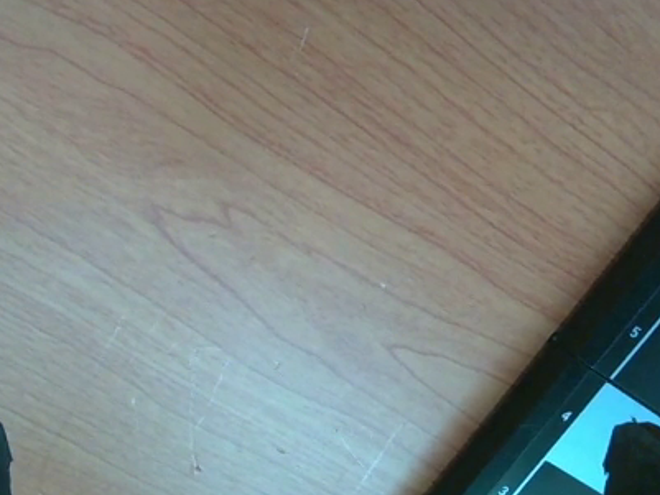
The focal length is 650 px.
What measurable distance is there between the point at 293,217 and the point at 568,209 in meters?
0.085

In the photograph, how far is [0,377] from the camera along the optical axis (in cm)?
18.8

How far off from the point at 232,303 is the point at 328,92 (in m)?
0.068

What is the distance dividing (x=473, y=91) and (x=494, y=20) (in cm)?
2.0

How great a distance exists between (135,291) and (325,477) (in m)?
0.088

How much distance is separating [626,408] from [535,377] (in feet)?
0.094

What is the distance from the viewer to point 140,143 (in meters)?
0.175

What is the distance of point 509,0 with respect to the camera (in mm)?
180

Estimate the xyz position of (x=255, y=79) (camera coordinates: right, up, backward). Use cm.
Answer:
(-2.0, 4.6, -17.5)

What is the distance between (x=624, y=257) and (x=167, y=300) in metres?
0.141

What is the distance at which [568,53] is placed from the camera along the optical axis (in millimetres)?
186

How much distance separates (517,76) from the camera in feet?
0.610

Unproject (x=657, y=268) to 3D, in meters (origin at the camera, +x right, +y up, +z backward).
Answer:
(0.098, -0.006, -0.195)

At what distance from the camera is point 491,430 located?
8.36 inches

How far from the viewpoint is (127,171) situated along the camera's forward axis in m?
0.177

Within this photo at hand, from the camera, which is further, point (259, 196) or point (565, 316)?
point (565, 316)

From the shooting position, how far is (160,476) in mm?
205

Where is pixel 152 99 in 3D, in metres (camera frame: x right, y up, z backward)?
(-0.048, 0.040, -0.172)

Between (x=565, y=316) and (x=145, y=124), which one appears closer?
(x=145, y=124)

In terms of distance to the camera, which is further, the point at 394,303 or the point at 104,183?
the point at 394,303

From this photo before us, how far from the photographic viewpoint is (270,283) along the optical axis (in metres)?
0.192
